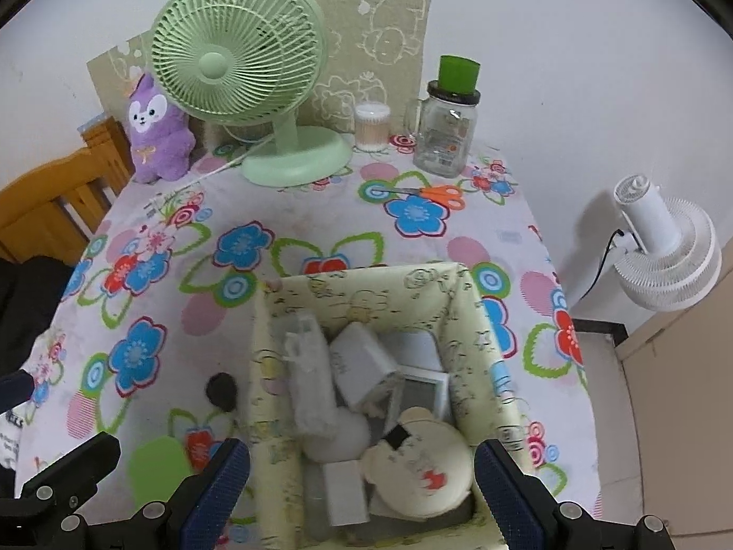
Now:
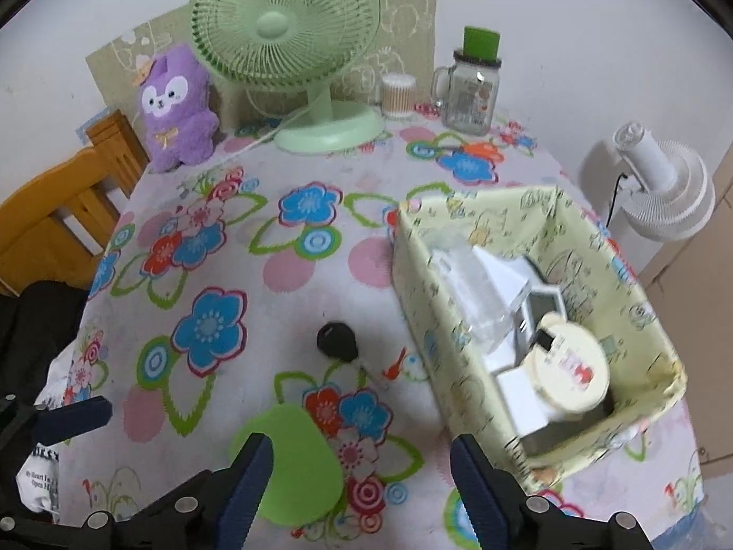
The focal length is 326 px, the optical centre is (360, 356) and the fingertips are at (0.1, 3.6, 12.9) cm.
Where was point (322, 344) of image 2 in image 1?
[209, 391]
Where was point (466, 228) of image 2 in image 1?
[337, 307]
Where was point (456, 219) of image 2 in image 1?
[323, 299]
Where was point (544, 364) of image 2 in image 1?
[385, 462]
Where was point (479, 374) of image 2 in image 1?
[257, 473]
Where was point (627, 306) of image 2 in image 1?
[495, 424]
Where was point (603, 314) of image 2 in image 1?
[476, 420]
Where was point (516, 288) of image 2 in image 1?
[375, 378]
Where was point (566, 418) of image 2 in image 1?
[402, 517]
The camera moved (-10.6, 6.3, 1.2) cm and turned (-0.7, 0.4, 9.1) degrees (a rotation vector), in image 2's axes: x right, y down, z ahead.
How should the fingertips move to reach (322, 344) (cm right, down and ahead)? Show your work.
In image 1: (209, 391)
Lens distortion: too large to triangulate
Estimated depth ≈ 26.9 cm
Right of the camera = (x - centre x) * depth / focal length = (322 - 360) * 26.9 / 326 = -3.1 cm
Down from the camera = (y - centre y) * depth / focal length = (344 - 356) * 26.9 / 326 = -1.0 cm
Offset = (right, down, depth) - fingertips = (-3.1, -1.0, 26.9) - (0.1, 3.6, 12.9) = (-3.2, -4.6, 14.0) cm
Would the fingertips close on that exact spot? no
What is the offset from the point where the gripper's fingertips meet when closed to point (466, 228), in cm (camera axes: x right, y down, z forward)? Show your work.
In image 1: (337, 307)
Lens distortion: too large to triangulate
Estimated depth ≈ 23.0 cm
Right of the camera ≈ 8.2 cm
Down from the camera ≈ -10.0 cm
Offset = (right, down, depth) - fingertips = (8.2, -10.0, 23.0) - (0.1, 3.6, 12.9) = (8.1, -13.6, 10.1) cm
Would the fingertips close on that exact spot? no
